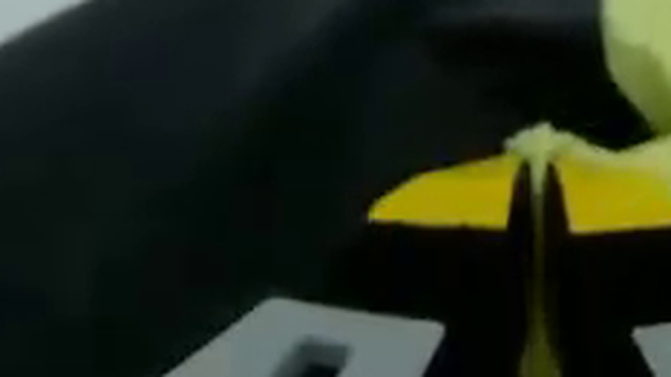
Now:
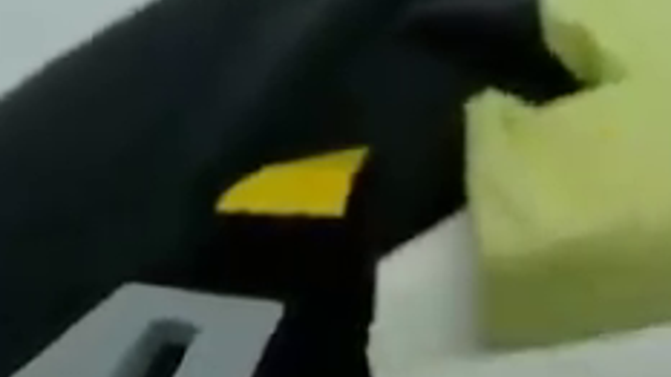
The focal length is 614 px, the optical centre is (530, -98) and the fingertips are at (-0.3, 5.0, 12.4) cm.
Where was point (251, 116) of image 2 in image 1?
[261, 99]
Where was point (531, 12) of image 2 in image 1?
[592, 20]
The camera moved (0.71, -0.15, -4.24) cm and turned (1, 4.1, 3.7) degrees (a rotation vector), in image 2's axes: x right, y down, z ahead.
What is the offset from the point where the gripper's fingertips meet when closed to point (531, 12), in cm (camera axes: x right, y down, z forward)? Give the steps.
Same point in image 1: (592, 20)
Lens distortion: small
Without the rotation = (592, 20) rotated by (-1, -4.1, -3.7) degrees = (556, 28)
Parallax in x = 556 - 531 = 25 px
Pixels from centre = 556 - 530 = 26 px
Depth = (focal length * move right - pixels from centre * move ahead) / parallax = (614 * 0.71 - 26 * (-4.24)) / 25 = (435.94 - (-110.24)) / 25 = 546.18 / 25 = 21.8 cm
Right of the camera = (x - centre x) * depth / focal length = (531 - 530) * 21.8 / 614 = 0.0 cm
Down from the camera = (y - centre y) * depth / focal length = (12 - (-98)) * 21.8 / 614 = 3.9 cm
Offset = (right, down, depth) - fingertips = (0.0, 3.9, 21.8) - (-0.3, 5.0, 12.4) = (0.3, -1.1, 9.4) cm
Between the fingers? no
